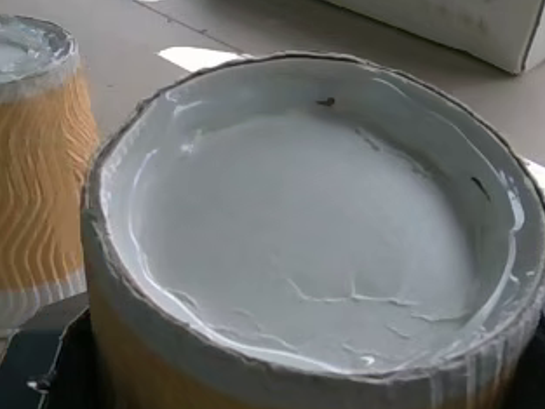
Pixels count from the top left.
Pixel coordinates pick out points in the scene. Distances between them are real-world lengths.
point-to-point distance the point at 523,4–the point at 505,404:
34.4cm
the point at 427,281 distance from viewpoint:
7.6cm
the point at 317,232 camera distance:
8.1cm
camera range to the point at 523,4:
38.1cm
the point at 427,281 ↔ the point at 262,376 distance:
2.4cm
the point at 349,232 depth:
8.1cm
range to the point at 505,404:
8.2cm
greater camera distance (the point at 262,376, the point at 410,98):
the point at 410,98
